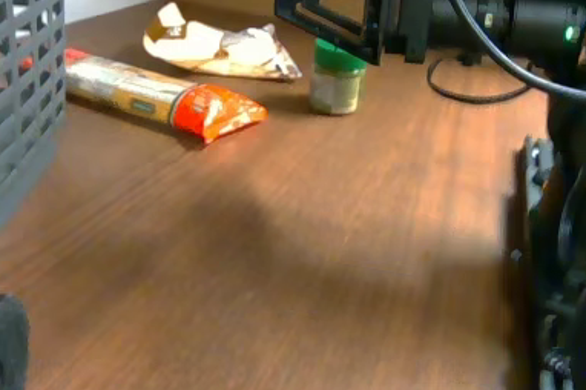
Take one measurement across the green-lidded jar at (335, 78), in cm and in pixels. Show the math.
Actual span ≈ 6.5 cm
Edges: (311, 75), (363, 82)
Span in pixels = √((363 - 311)² + (82 - 75)²) = 52 px
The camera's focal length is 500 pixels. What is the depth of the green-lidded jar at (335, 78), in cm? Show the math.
Distance from the camera = focal length · actual span / span in pixels = 500 · 6.5 / 52 = 62.5 cm
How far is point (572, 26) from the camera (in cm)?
32.0
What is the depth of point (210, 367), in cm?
29.6
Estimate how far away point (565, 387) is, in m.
0.297
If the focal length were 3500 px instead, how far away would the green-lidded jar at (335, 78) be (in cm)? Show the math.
Distance from the camera = focal length · actual span / span in pixels = 3500 · 6.5 / 52 = 437.5 cm
